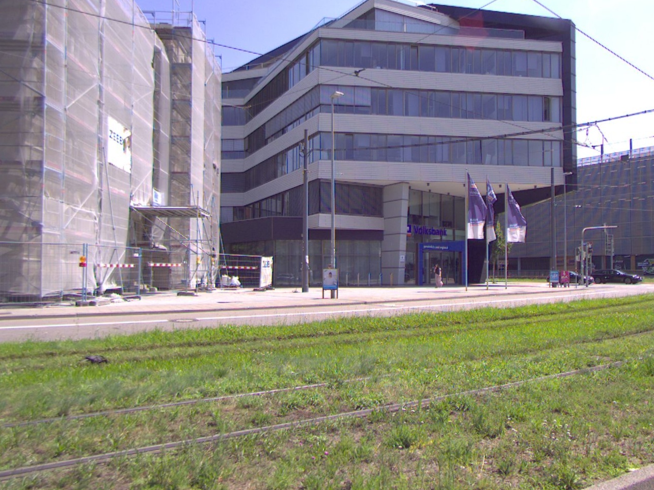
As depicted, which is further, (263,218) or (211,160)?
(263,218)

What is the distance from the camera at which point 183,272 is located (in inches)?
1334

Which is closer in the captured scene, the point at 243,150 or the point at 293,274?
the point at 293,274

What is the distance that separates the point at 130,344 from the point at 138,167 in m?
17.7

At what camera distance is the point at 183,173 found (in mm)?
29496

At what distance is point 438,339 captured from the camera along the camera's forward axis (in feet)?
29.6

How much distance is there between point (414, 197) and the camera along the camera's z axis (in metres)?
45.7

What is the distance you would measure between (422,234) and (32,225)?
1420 inches

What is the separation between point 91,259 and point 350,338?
47.9 feet

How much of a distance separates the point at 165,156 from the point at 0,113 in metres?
10.6

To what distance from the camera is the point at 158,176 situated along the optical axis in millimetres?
30650

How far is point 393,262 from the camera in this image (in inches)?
1633

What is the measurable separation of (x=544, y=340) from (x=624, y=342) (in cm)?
137

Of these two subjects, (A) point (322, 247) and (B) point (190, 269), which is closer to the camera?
(B) point (190, 269)

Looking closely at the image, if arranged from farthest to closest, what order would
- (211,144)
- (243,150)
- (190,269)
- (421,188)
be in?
(243,150)
(421,188)
(211,144)
(190,269)

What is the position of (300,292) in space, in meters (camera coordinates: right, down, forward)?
(-1.24, 2.17, 24.07)

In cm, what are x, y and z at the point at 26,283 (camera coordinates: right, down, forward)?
(-1067, 132, 1871)

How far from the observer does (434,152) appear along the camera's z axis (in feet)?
136

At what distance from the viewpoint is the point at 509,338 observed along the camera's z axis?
9226 millimetres

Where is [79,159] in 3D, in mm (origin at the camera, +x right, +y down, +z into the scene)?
(-10753, -3597, 22823)

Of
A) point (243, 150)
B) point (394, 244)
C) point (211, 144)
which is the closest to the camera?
point (211, 144)

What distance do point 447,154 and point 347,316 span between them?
103 feet

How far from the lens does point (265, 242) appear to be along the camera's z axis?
141ft
